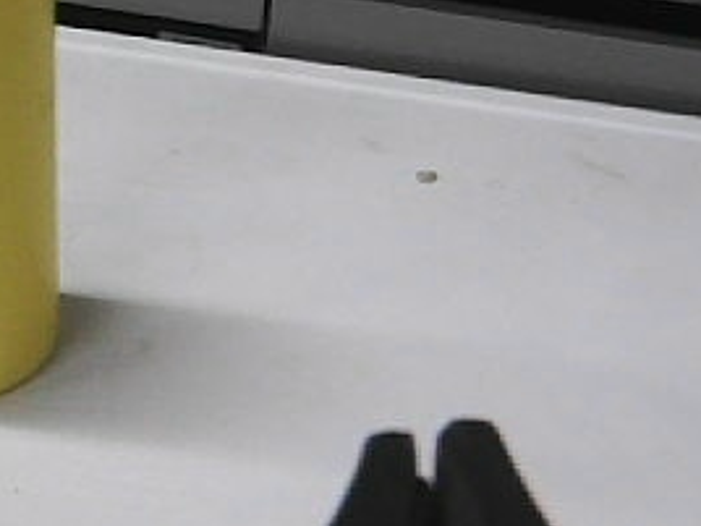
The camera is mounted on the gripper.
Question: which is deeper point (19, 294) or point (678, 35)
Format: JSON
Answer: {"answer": "point (678, 35)"}

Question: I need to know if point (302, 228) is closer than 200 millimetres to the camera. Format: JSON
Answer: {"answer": false}

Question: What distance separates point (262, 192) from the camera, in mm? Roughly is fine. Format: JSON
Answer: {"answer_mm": 486}

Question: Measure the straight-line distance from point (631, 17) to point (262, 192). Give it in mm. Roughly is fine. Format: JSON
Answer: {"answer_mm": 204}

